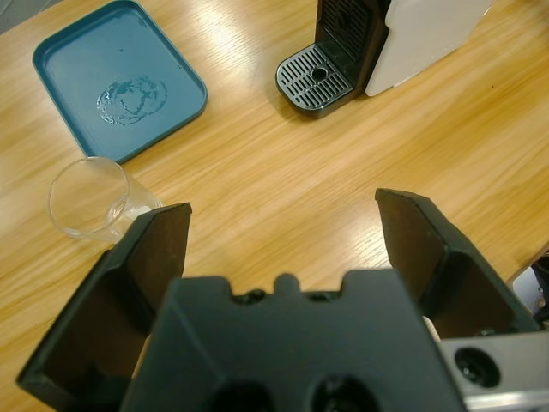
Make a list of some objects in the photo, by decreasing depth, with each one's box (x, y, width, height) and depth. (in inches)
1. blue plastic tray: [33, 0, 174, 161]; 13.3 in
2. clear drinking glass: [48, 157, 114, 86]; 11.8 in
3. black coffee machine: [276, 0, 217, 118]; 10.2 in

